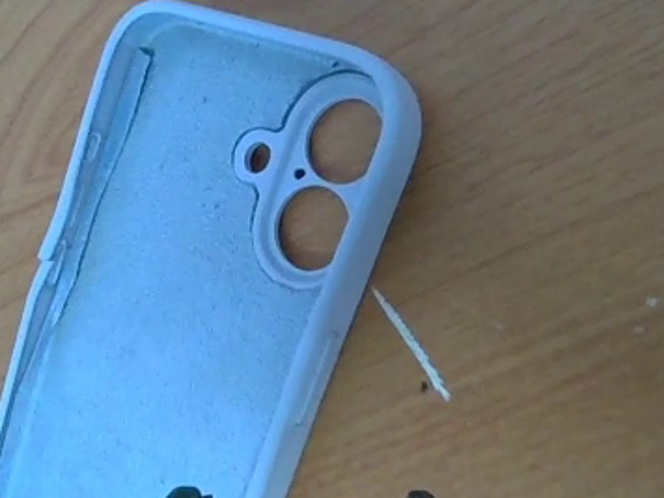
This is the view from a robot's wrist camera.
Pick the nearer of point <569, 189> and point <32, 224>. Point <569, 189>
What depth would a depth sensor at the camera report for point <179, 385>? 0.153 m
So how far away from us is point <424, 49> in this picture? 0.135 m
